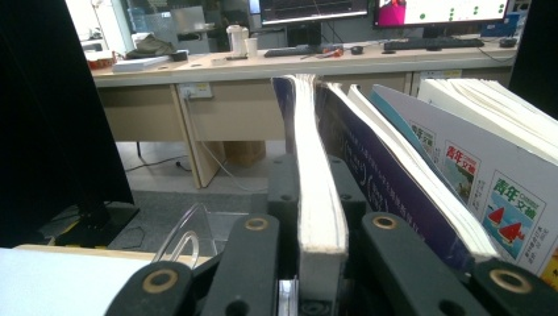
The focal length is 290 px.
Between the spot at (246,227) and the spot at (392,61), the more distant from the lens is the spot at (392,61).
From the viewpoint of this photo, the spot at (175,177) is 1.99 m away.
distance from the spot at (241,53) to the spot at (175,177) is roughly 0.95 m
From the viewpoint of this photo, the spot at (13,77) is 1.15 m away.
